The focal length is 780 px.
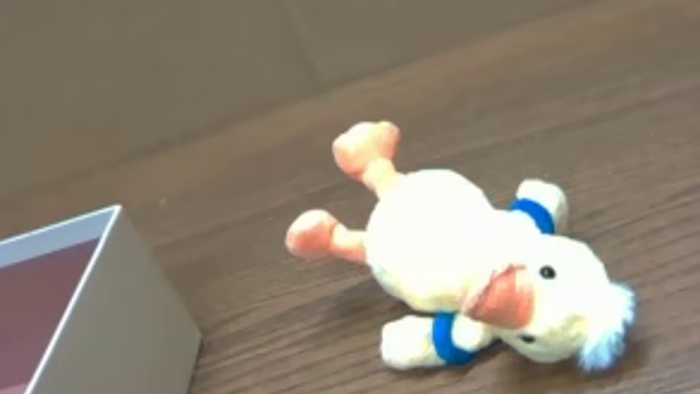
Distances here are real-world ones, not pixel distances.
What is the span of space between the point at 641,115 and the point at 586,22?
0.148 meters

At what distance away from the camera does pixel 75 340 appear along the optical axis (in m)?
0.322

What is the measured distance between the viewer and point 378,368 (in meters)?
0.368

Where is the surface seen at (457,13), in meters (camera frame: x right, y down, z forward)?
(0.085, -0.145, 0.599)

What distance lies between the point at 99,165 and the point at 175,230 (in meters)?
0.180

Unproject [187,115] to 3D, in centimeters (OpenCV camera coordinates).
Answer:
(-13.8, -7.0, 65.5)

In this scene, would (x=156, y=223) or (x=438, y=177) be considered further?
(x=156, y=223)

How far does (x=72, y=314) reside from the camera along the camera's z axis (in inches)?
12.78

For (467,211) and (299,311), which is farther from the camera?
(299,311)

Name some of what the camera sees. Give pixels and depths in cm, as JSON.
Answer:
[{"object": "plush duck", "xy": [474, 271], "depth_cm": 33.4}]

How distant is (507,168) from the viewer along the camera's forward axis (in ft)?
1.506

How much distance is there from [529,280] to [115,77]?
0.441 meters

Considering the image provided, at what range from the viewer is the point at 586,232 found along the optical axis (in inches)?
15.30

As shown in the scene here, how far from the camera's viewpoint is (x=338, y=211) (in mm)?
488

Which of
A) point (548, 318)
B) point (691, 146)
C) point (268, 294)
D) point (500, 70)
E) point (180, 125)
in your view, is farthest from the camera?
point (180, 125)

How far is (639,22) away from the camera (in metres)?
0.540

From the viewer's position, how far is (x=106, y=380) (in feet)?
1.101

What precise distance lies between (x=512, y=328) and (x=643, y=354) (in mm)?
56
